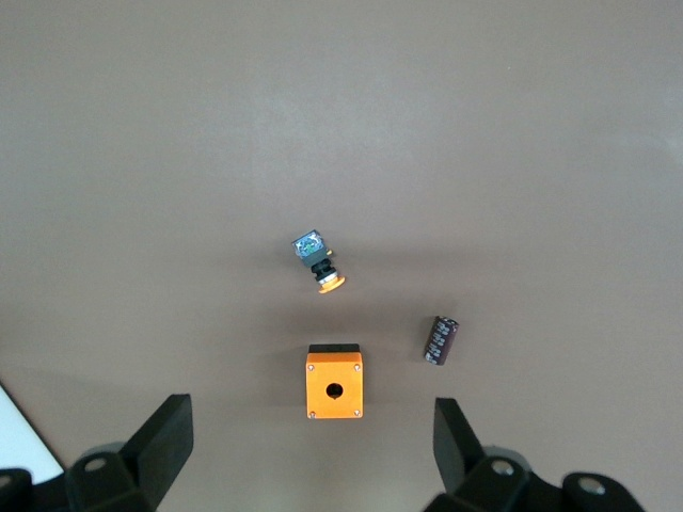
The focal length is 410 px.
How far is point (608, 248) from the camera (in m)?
0.565
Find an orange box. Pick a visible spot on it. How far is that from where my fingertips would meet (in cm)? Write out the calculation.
Where the fingertips would meet: at (317, 407), depth ≈ 16.4 cm
Orange box: at (335, 368), depth ≈ 52.4 cm
Ahead = object depth - fingertip depth = 52.4 - 16.4 = 36.0 cm
Right of the fingertips ≈ 0.0 cm
Down from the fingertips ≈ 8.1 cm
Total distance = √(ahead² + right² + down²) = √(36.0² + 0.0² + 8.1²) = 36.9 cm
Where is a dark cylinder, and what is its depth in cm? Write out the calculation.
Location: (444, 328)
Opposite edges: (432, 363), (448, 318)
Apparent span = √((448 - 432)² + (363 - 318)²) = 48 px
Real span ≈ 6.6 cm
Distance from the camera = focal length · real span / apparent span = 410 · 6.6 / 48 = 56.4 cm
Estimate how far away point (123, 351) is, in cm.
57.8
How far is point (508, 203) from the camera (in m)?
0.551
